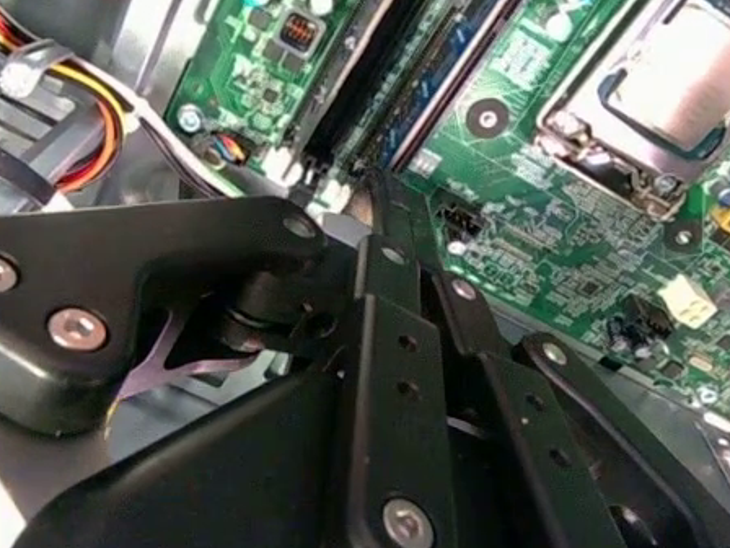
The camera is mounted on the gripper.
Query: How far into the scene is the CPU socket located at (691, 62), counting from the camera?
Result: Roughly 16.9cm
Query: Looking at this photo, what's the depth of pixel (605, 141)?
Result: Roughly 18.3cm
Query: What's the range from the camera to pixel (160, 296)?
Result: Roughly 9.5cm
Query: I'm checking: pixel (536, 80) further than 9.9cm from the camera?
Result: Yes
Query: depth from camera for pixel (248, 56)
Result: Roughly 17.6cm
Query: What depth does the camera see pixel (562, 446) at?
Result: Roughly 9.2cm
Query: distance camera pixel (228, 516)
Result: Roughly 6.5cm
